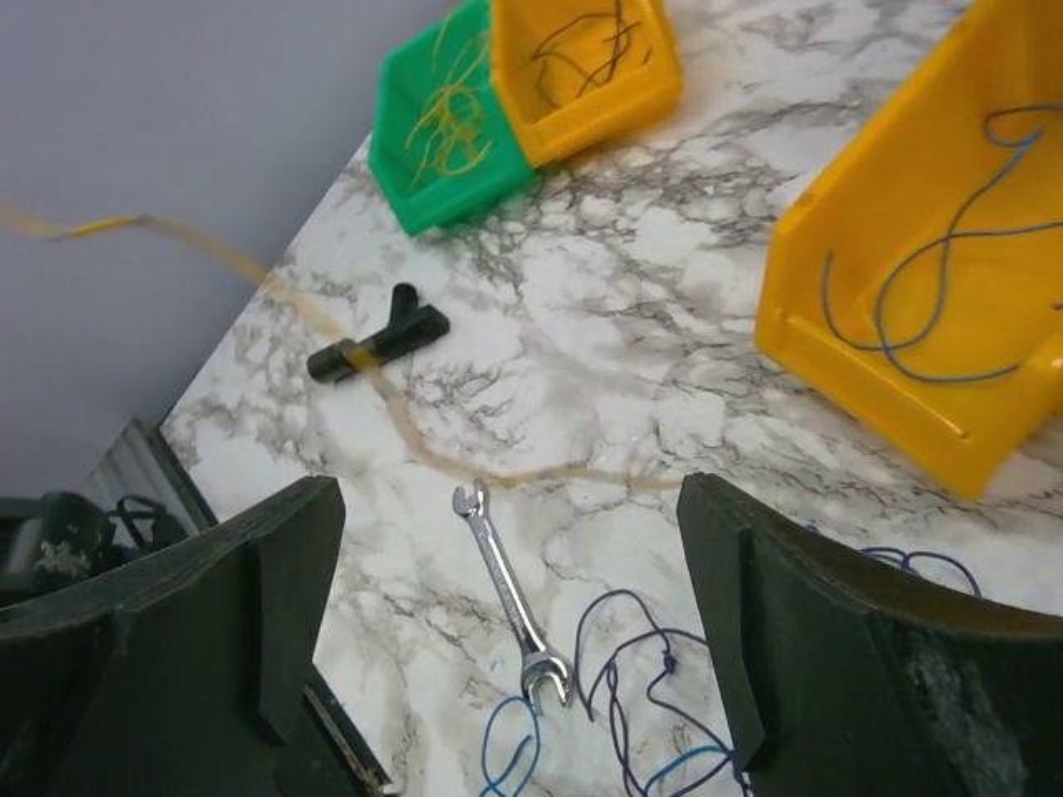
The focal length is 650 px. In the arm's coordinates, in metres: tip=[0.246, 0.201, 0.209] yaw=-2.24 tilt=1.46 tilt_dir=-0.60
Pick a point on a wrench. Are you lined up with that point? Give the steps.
Wrench: at (540, 663)
Going straight down, the gripper lands at: (753, 645)
Error right in the picture: about -0.109 m
Error up in the picture: about 0.004 m
Picture right, in the arm's axes = (cos(yaw), sin(yaw)) = (cos(-2.24), sin(-2.24)) = (-0.620, -0.784)
Picture up, in the arm's axes = (-sin(yaw), cos(yaw)) = (0.784, -0.620)
Move = error right * picture right + error up * picture up = -0.109 * (-0.620, -0.784) + 0.004 * (0.784, -0.620) = (0.071, 0.083) m
Goal = tip + move = (0.246, 0.201) + (0.071, 0.083) = (0.317, 0.284) m
Distance to move = sqrt(0.071^2 + 0.083^2) = 0.109 m
Lined up (within 0.02 m)? 0.109 >= 0.02, so no
